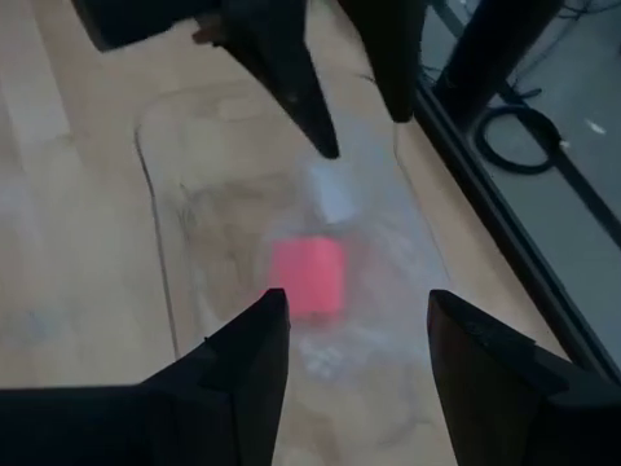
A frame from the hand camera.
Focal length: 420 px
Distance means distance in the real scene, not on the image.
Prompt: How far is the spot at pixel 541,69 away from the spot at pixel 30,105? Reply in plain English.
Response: Around 1791 mm.

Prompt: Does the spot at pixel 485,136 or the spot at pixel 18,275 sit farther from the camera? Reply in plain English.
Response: The spot at pixel 485,136, I'd say.

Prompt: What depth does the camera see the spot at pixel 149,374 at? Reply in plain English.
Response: It's 295 mm away.

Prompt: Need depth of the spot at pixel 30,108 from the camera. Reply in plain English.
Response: I'd estimate 363 mm.

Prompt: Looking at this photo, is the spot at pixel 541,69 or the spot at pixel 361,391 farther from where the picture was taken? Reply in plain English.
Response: The spot at pixel 541,69 is the more distant one.

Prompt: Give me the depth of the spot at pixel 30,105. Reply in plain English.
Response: The depth is 364 mm.

